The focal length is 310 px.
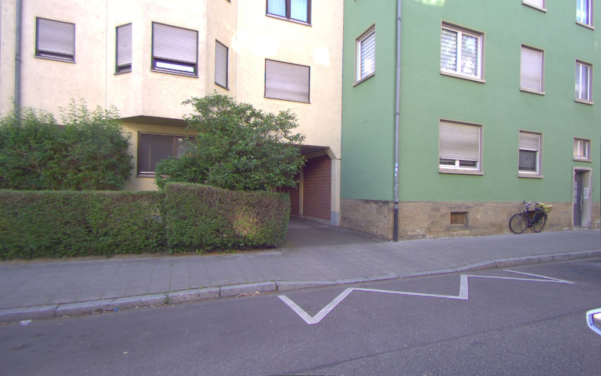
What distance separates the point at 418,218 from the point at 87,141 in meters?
8.95

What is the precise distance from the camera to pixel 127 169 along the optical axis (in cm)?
895

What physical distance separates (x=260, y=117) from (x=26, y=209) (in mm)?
4991

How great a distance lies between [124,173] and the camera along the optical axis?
882cm

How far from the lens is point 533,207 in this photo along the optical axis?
11.2 metres

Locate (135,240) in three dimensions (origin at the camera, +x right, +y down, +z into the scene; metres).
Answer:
(-3.44, 0.98, 6.32)

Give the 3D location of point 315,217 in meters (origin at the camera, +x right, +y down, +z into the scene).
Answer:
(0.53, 1.11, 13.23)

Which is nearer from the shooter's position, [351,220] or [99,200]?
[99,200]

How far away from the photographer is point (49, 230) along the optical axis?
5.81 m

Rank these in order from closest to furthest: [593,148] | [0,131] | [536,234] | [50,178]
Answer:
[0,131] → [50,178] → [536,234] → [593,148]

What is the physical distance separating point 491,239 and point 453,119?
149 inches

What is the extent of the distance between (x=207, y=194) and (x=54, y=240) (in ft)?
9.90

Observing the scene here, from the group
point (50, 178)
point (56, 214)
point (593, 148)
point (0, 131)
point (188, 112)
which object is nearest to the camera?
point (56, 214)

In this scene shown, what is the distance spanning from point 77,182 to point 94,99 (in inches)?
89.4

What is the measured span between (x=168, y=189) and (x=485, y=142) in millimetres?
10060

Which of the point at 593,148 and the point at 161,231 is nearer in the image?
the point at 161,231

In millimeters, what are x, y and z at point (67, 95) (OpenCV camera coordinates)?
(-6472, -2506, 8474)

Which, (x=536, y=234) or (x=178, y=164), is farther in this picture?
(x=536, y=234)

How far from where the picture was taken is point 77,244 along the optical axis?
6011 mm

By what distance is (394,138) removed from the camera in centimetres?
901

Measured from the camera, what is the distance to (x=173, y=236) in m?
6.41

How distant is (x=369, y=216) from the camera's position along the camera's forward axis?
32.1ft

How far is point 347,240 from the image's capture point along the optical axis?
856 cm
